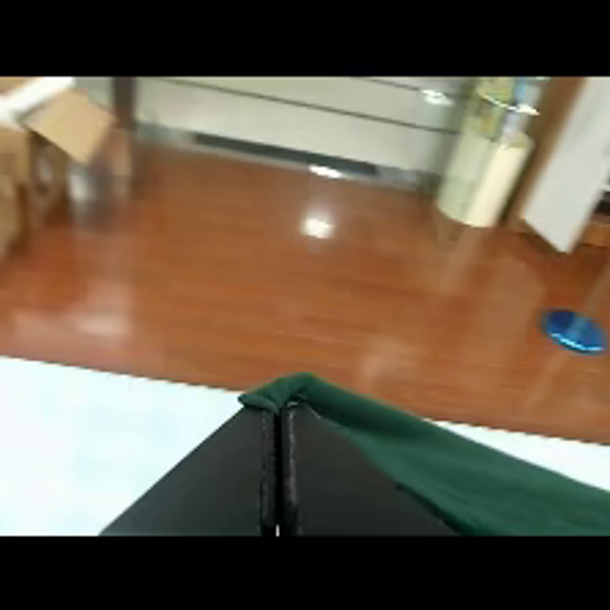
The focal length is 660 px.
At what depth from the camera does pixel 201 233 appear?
5.300 ft

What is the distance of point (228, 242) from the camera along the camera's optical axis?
5.303 feet

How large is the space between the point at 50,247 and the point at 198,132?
2.462ft

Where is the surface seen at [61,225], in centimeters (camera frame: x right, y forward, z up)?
(-56.3, 150.7, 18.4)

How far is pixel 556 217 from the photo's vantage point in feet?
6.685

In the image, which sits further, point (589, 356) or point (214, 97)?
point (214, 97)

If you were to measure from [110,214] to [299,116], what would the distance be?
758mm

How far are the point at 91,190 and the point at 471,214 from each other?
116.3cm

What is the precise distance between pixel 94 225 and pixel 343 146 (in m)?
0.929

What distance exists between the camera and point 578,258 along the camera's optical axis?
200.5 centimetres

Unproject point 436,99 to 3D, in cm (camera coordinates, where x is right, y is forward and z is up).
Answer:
(41.0, 208.0, 64.3)

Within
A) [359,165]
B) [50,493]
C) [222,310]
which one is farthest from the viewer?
[359,165]

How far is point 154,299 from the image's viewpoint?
4.519 ft

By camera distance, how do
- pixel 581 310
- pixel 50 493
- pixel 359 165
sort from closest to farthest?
1. pixel 50 493
2. pixel 581 310
3. pixel 359 165

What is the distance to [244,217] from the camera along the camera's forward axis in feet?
5.651

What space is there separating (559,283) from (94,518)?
1532 millimetres

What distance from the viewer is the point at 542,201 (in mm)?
2059

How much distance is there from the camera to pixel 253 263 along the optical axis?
1571 mm

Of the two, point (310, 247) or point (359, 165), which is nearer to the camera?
point (310, 247)

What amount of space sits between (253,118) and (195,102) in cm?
18.3

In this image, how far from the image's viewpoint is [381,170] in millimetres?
2194

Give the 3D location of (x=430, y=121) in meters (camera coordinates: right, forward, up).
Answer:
(0.402, 2.125, 0.587)

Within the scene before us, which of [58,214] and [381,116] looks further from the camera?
[381,116]
